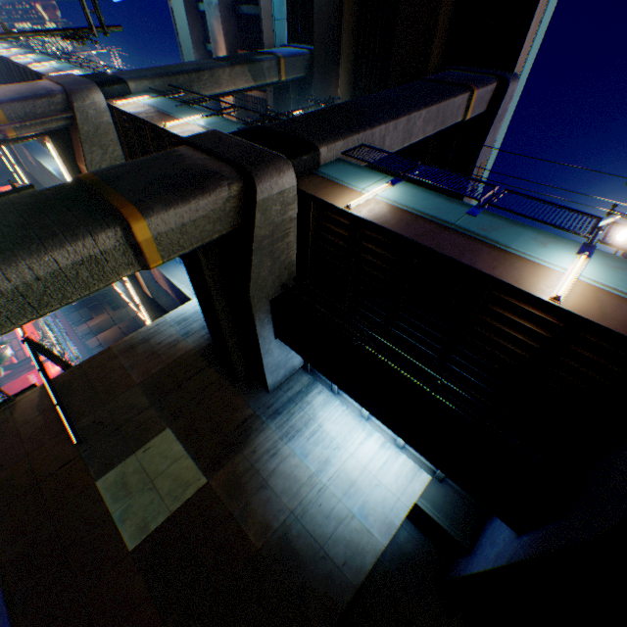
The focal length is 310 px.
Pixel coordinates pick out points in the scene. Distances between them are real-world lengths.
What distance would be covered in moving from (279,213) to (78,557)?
12.9 m

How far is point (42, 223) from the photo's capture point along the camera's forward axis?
21.6 feet

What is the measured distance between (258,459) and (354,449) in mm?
3861

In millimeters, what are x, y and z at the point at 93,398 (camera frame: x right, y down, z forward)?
(-10025, 3863, 14289)

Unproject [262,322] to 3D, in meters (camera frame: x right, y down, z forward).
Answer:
(-1.85, 0.33, 11.27)

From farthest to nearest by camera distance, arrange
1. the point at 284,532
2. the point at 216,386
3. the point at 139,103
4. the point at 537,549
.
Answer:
the point at 139,103 → the point at 216,386 → the point at 284,532 → the point at 537,549

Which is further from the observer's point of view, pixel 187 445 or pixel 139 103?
pixel 139 103

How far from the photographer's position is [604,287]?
20.3 feet

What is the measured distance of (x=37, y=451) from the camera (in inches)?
499

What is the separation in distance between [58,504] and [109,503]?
1839mm

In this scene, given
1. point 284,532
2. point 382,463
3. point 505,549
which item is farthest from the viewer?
point 382,463

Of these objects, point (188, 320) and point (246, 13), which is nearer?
point (188, 320)

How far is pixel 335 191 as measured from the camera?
9.12 m

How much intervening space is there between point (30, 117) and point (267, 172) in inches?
570

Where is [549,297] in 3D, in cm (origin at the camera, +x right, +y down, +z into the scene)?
(446, -31, 593)

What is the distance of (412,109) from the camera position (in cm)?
1274

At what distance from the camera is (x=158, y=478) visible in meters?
12.0

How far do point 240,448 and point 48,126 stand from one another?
58.0ft

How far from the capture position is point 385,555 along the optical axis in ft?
39.6

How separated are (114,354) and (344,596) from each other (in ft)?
47.3

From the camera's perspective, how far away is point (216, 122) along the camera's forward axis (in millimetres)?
13562

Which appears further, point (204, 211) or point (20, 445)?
point (20, 445)

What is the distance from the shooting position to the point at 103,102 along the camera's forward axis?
51.7 ft
